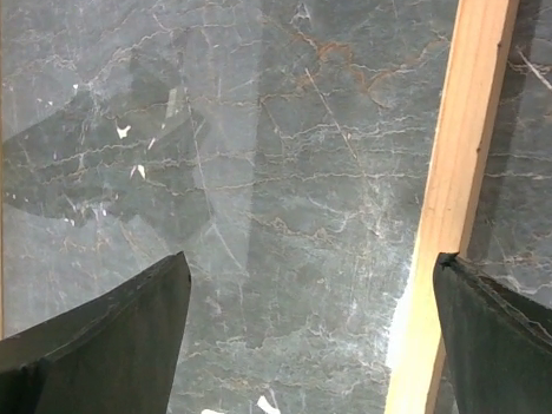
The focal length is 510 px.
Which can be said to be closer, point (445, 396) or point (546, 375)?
point (546, 375)

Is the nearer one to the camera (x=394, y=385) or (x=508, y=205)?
(x=508, y=205)

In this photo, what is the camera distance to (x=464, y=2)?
0.597 feet

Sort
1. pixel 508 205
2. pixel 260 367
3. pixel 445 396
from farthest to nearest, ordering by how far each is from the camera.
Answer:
pixel 260 367
pixel 445 396
pixel 508 205

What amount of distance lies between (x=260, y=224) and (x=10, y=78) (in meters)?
0.209

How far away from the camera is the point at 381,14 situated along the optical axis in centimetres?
20.7

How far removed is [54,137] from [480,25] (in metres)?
0.261

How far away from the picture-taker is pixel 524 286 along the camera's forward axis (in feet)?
0.627

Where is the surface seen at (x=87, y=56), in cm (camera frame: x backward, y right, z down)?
(-30.3, -10.8, -8.7)

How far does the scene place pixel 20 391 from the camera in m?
0.068

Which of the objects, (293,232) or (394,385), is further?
(293,232)

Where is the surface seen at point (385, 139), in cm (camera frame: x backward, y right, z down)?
(-21.3, 4.7, -2.8)

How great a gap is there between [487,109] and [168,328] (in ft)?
0.440

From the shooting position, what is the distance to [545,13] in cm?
17.4

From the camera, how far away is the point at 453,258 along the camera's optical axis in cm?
13.4

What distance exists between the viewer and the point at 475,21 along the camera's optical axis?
179 millimetres

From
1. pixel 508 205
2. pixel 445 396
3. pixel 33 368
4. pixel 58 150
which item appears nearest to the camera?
pixel 33 368

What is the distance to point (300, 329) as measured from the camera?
25.0 cm

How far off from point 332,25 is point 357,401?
173 mm

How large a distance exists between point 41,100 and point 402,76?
0.771 ft

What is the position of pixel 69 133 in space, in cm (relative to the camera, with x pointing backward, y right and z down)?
(-32.2, -12.6, -4.5)

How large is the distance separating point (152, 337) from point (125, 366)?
0.051 ft

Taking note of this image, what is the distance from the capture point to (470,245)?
0.200m
